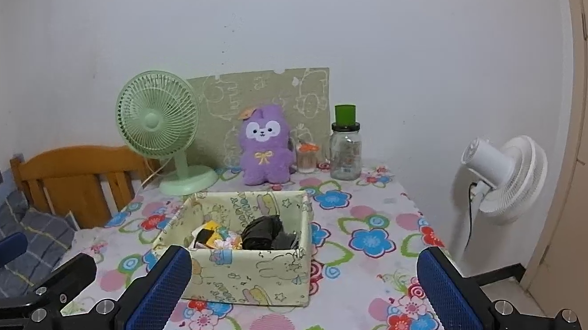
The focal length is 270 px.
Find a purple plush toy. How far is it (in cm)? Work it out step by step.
Pixel: (267, 158)
Edge pixels: (241, 146), (287, 143)
Size in the image = √((287 − 241)² + (146 − 143)²) = 46 px
Physical size ≈ 12.1 cm
Depth = focal length × physical size / size in the image = 270 × 12.1 / 46 = 71.0 cm
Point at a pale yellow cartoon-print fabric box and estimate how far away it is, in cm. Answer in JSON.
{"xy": [240, 276], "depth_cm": 30.0}
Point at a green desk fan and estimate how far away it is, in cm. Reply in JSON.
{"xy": [156, 106], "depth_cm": 53.1}
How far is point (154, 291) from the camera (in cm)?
7.5
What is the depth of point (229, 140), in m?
0.792
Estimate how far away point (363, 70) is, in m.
0.723
